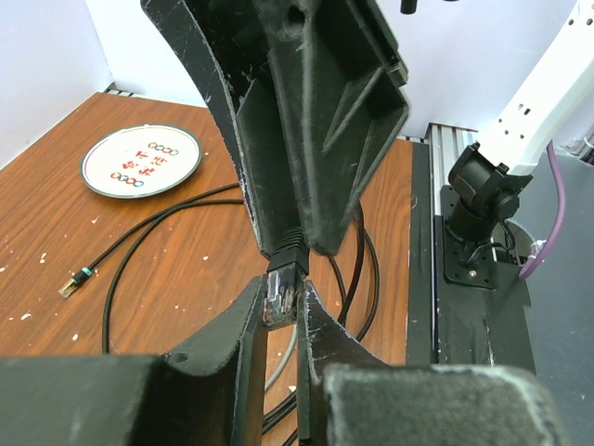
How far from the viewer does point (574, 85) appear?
35.6 centimetres

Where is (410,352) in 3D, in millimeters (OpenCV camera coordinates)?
(130, 153, 435)

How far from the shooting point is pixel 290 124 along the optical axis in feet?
0.42

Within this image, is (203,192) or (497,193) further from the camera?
(203,192)

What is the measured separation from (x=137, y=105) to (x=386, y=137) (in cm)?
76.4

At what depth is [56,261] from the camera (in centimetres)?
50.0

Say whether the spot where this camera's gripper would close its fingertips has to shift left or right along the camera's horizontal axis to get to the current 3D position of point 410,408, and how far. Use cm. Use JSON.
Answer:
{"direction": "right", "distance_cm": 1.7}

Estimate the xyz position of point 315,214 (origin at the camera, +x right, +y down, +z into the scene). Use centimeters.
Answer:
(0.4, -0.4, 12.9)

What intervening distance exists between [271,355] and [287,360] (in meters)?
0.02

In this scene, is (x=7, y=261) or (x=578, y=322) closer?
(x=578, y=322)

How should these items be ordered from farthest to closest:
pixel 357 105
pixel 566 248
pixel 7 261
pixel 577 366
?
1. pixel 566 248
2. pixel 7 261
3. pixel 577 366
4. pixel 357 105

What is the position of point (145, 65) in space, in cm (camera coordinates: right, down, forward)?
(-35.6, -36.1, 80.9)

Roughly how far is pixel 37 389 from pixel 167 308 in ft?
1.52

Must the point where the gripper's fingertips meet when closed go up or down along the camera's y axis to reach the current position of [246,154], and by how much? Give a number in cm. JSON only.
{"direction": "up", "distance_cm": 5.2}

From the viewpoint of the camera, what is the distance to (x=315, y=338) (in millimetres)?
86

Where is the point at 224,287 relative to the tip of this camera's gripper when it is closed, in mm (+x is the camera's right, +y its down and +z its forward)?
(-97, 58, 335)

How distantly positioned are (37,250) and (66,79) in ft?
1.34

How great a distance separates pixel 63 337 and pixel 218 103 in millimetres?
420

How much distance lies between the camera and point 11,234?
52.7cm

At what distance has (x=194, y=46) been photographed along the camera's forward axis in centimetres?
14.6

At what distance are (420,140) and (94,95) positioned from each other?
724 mm

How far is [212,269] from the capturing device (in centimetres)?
50.1

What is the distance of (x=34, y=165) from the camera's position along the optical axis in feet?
2.07

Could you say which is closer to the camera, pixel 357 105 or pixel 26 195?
pixel 357 105

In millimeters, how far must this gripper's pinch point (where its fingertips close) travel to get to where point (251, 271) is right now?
362

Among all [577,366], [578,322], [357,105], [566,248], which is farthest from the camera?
[566,248]

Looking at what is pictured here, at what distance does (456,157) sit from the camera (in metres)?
0.69
